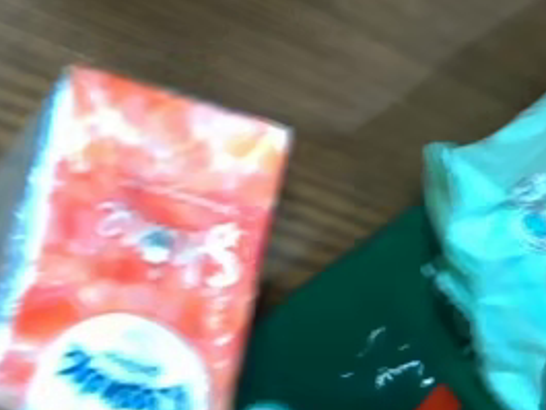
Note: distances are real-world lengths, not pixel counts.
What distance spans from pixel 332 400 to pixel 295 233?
44 mm

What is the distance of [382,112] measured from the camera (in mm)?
197

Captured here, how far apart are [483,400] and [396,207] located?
5.6 centimetres

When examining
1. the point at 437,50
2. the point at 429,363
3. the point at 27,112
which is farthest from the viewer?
the point at 437,50

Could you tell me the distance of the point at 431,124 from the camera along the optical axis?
20.4cm

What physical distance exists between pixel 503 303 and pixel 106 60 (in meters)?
0.11

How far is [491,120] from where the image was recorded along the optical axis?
213mm

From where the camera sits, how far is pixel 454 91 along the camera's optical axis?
208 millimetres

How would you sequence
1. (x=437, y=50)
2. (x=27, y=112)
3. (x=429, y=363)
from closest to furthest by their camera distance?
(x=27, y=112), (x=429, y=363), (x=437, y=50)

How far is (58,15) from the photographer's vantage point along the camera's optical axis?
0.526ft

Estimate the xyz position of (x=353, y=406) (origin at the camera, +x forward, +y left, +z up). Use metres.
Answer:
(0.174, -0.020, -0.050)

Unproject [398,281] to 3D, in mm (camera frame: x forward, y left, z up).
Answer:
(182, -33, -20)

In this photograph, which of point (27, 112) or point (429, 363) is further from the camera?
point (429, 363)

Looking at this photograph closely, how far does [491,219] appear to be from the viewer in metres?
0.16

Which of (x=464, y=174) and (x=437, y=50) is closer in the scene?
(x=464, y=174)

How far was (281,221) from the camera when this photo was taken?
0.602 feet

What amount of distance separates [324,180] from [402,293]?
37 millimetres

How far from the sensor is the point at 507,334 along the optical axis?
169 millimetres

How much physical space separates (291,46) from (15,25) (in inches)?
2.92

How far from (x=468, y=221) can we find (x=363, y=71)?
0.187ft

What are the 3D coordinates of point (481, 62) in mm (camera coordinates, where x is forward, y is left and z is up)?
(212, -65, 45)

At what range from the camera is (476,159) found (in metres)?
0.17

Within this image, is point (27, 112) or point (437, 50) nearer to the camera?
point (27, 112)
